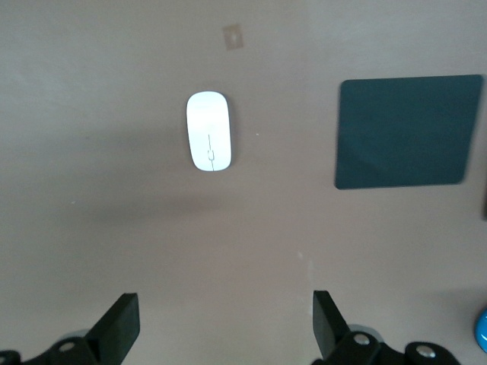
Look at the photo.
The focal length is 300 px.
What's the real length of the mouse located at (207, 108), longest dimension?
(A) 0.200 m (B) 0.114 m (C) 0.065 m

B

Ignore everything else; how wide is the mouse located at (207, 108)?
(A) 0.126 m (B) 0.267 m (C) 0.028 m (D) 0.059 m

D

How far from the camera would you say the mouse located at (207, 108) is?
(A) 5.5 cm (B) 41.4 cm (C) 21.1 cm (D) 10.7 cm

B

